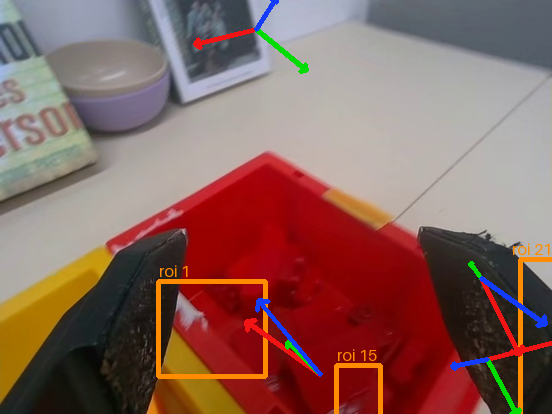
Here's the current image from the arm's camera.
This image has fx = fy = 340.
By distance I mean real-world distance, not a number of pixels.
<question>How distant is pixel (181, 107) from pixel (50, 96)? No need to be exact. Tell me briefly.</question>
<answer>Roughly 7 inches in a straight line.</answer>
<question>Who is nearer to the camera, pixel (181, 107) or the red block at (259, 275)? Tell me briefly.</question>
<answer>The red block at (259, 275) is closer.</answer>
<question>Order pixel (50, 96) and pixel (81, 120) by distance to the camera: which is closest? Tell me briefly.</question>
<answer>Looks like pixel (50, 96).</answer>
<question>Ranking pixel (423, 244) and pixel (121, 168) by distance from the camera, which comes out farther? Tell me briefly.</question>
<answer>Pixel (121, 168).</answer>
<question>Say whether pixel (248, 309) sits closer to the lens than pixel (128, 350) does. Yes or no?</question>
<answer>no</answer>
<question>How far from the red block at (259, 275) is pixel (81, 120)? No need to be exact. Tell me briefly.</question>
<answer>11 inches</answer>
